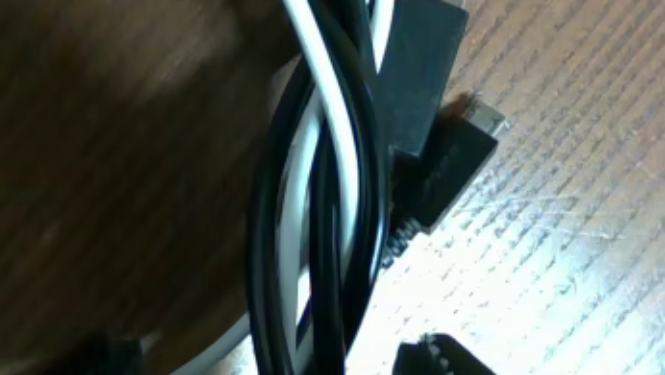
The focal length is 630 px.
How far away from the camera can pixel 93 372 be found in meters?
0.086

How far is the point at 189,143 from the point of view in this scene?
0.107 meters

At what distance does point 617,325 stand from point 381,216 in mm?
86

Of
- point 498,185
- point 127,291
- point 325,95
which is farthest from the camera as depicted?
point 498,185

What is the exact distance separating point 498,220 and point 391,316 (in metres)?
0.030

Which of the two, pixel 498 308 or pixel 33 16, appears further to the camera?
pixel 498 308

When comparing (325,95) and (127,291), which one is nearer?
(325,95)

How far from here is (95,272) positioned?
4.20 inches

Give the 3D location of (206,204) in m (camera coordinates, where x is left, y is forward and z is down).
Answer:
(0.023, 0.111, 0.003)

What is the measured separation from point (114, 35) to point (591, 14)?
0.093 metres

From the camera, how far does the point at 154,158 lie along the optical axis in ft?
0.346

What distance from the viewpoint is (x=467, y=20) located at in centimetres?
11.2

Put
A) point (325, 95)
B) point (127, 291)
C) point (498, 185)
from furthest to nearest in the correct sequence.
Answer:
point (498, 185)
point (127, 291)
point (325, 95)

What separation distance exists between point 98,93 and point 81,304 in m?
0.037

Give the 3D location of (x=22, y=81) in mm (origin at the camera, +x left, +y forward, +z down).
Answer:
(50, 95, -17)

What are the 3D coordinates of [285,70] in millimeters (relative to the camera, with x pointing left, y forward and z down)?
(9, 109, -21)

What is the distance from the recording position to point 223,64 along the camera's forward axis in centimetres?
10.6

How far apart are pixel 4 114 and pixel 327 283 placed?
0.190 ft

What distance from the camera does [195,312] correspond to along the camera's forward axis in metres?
0.115

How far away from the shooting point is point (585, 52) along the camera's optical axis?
0.428 feet

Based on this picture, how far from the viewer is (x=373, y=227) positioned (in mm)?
93

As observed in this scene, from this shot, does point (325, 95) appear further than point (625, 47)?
No
